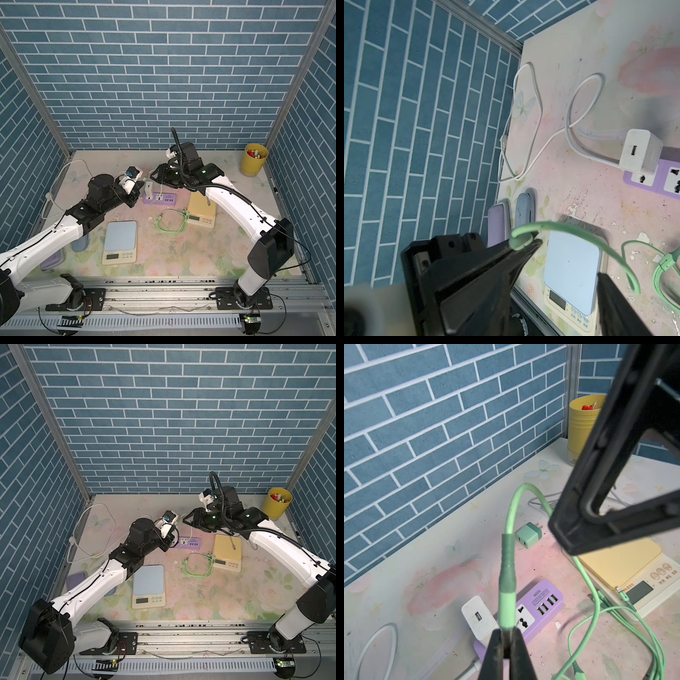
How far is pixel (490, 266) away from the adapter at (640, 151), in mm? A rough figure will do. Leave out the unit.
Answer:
224
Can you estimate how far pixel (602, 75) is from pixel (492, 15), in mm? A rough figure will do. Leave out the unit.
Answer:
417
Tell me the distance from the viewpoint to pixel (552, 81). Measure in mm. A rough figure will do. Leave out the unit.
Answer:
515
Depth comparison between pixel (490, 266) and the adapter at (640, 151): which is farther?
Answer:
adapter at (640, 151)
